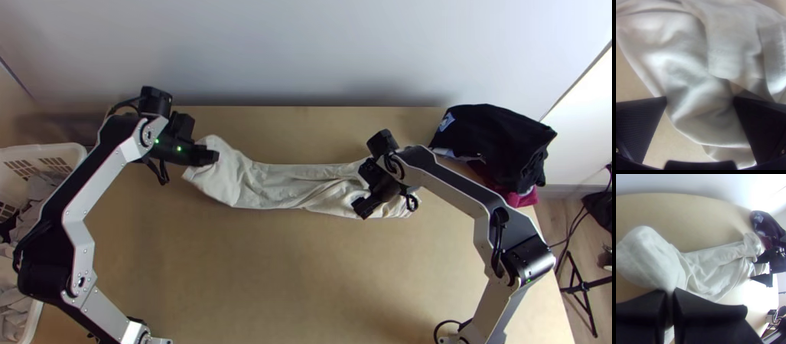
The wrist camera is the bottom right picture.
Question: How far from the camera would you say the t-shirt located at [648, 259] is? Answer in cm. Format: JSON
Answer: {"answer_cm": 9.8}

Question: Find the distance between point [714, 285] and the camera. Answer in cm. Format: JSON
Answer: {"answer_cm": 26.6}

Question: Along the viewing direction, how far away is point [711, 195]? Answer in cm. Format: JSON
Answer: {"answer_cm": 57.4}

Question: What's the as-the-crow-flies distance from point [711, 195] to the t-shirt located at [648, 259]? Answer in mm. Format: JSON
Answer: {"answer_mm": 621}

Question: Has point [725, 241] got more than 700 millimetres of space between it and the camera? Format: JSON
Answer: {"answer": false}

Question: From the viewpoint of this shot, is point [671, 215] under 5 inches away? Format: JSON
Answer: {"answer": false}

